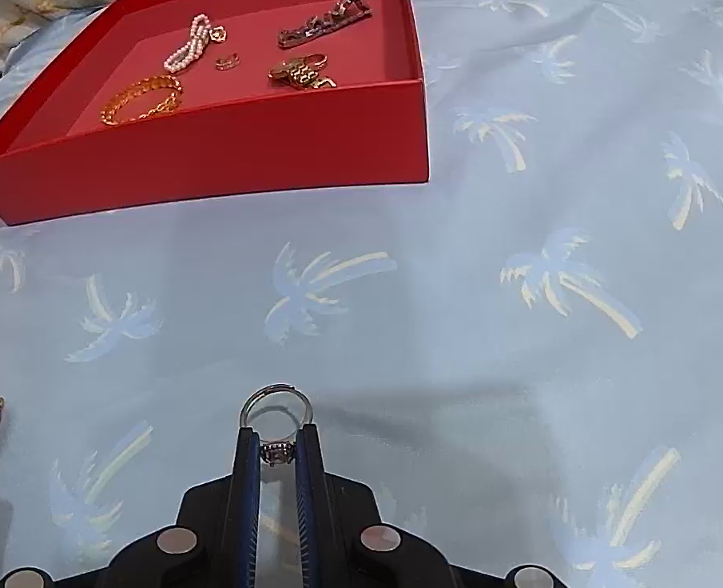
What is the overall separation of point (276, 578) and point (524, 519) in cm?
6.9

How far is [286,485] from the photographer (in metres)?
0.14

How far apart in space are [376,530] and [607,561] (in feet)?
0.26

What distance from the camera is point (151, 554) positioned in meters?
0.06

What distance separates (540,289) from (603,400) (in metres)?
0.05

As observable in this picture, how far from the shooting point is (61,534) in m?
0.12

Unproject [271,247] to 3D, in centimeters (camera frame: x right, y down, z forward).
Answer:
(-3.6, -1.9, 19.4)

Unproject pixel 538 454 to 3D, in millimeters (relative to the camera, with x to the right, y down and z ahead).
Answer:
(52, 45, 131)

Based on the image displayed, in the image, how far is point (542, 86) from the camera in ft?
0.80

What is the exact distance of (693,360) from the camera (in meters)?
0.14

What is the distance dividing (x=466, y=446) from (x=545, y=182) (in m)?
0.12

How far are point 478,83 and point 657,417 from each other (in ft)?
0.64

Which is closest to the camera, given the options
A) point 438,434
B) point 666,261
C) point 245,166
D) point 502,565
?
point 502,565

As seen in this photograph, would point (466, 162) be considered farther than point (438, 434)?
Yes

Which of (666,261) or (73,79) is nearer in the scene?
(666,261)

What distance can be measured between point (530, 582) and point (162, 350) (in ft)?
0.48

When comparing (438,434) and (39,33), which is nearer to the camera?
(438,434)

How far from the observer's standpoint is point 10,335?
0.18 m

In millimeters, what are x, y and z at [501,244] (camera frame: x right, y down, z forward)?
(53, -19, 182)

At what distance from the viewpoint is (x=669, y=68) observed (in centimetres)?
23.7

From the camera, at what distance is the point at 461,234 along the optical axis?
18.7 cm

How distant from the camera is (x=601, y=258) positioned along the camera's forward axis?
17.1 centimetres

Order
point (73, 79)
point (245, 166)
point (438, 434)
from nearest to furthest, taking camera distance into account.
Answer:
point (438, 434), point (245, 166), point (73, 79)
